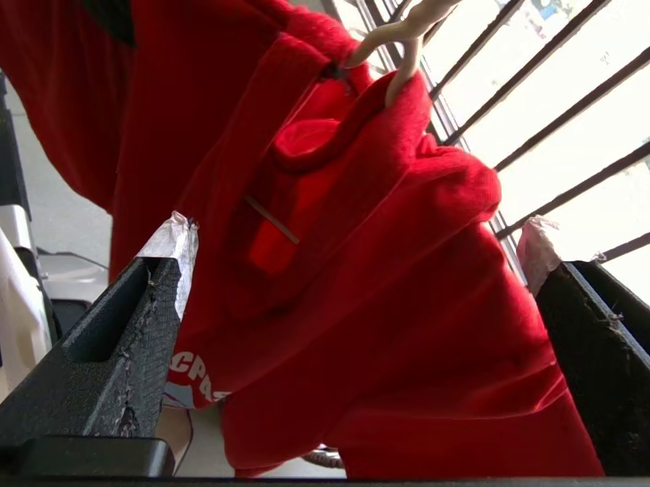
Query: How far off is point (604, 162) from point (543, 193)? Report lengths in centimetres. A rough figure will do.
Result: About 13 cm apart.
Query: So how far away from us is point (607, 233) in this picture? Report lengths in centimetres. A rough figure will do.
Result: Point (607, 233) sits about 81 cm away.
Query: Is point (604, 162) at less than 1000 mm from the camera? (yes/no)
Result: yes
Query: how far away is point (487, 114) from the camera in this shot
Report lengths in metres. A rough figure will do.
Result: Roughly 0.99 m from the viewpoint.
